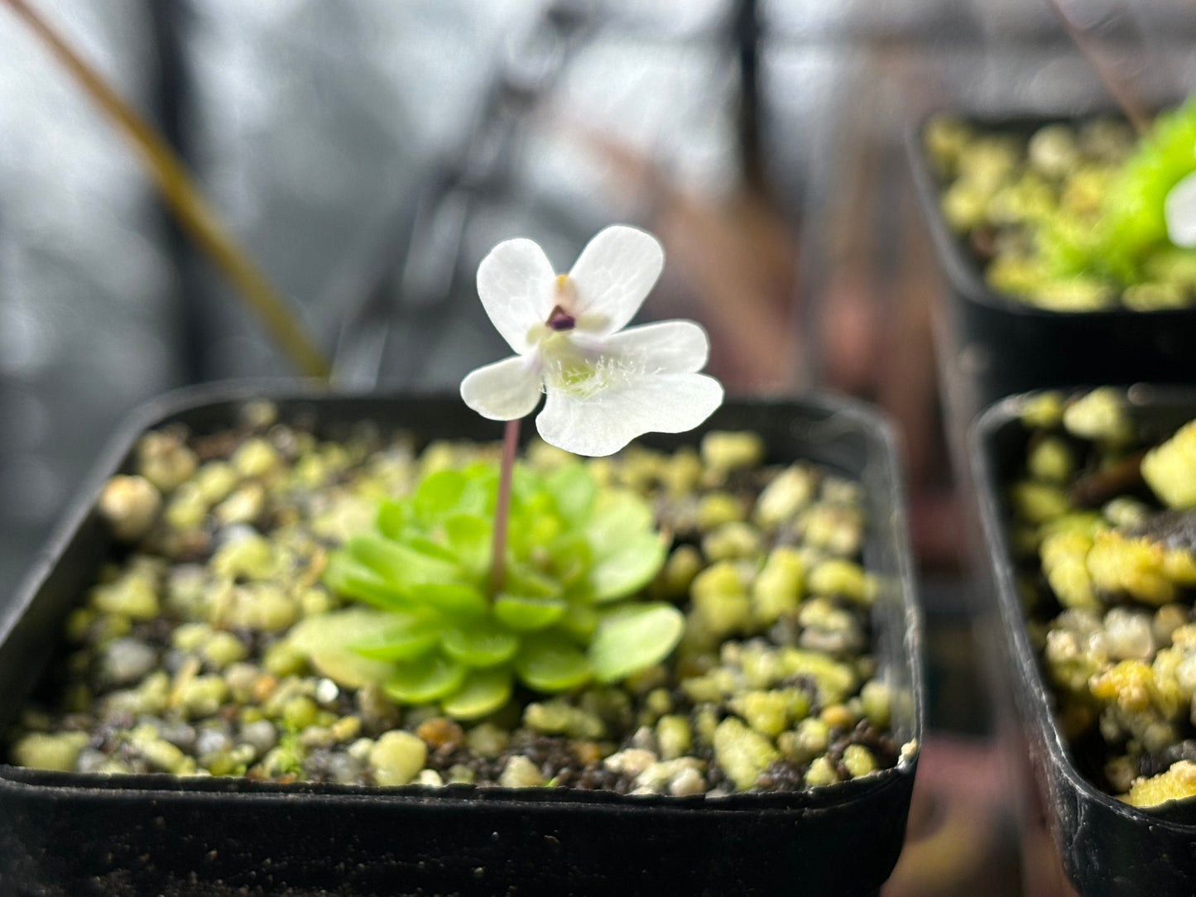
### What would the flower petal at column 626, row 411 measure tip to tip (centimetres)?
1.2 cm

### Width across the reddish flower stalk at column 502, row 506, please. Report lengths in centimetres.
0.1 cm

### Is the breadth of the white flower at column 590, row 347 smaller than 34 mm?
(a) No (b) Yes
b

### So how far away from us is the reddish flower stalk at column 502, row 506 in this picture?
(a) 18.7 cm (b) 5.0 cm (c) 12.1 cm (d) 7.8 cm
c

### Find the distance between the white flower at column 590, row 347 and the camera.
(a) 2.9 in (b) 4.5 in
b

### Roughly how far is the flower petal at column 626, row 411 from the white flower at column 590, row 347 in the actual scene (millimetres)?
6 mm

